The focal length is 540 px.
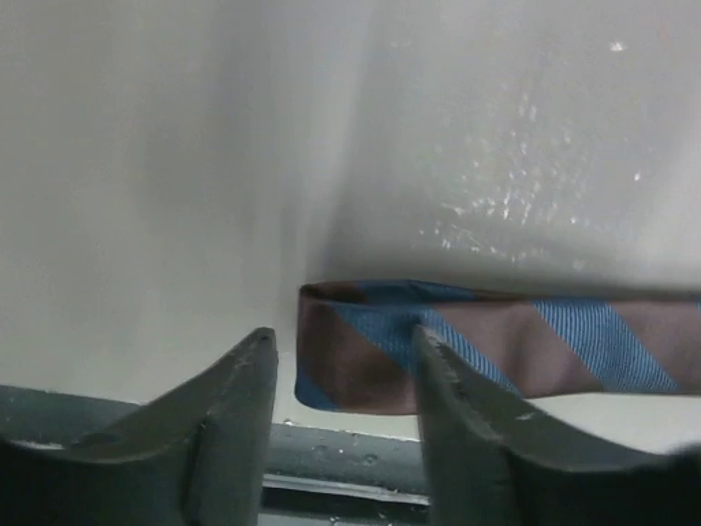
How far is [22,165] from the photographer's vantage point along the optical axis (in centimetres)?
15.0

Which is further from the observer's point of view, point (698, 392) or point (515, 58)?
point (698, 392)

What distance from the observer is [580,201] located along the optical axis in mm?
170

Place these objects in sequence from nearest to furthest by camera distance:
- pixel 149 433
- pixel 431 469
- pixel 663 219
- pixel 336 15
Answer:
pixel 149 433 < pixel 431 469 < pixel 336 15 < pixel 663 219

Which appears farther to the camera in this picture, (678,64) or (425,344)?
(678,64)

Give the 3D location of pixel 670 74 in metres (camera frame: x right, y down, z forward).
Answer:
(0.094, -0.056, 0.159)

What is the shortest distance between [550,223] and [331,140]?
0.075 m

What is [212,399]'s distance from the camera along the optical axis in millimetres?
92

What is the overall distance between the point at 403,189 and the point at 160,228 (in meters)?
0.075

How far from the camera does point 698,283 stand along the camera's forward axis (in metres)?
0.184

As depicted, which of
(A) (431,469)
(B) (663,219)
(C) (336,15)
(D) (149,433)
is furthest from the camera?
(B) (663,219)

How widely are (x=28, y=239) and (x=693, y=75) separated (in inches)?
8.05

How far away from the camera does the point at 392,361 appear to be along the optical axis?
154 mm

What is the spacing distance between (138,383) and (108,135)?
81mm

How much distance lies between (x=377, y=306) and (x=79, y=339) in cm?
9.7

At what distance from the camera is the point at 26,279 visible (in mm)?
161

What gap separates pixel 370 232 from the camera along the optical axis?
167 millimetres

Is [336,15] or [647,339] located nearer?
[336,15]

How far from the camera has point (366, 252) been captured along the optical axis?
169mm

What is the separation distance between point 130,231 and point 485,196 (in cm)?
10.9

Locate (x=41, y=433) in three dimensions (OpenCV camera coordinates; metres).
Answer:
(-0.108, 0.059, 0.181)

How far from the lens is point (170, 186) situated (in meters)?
0.156

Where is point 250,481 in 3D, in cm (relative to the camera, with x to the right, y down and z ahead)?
(-2.1, 4.7, 11.3)
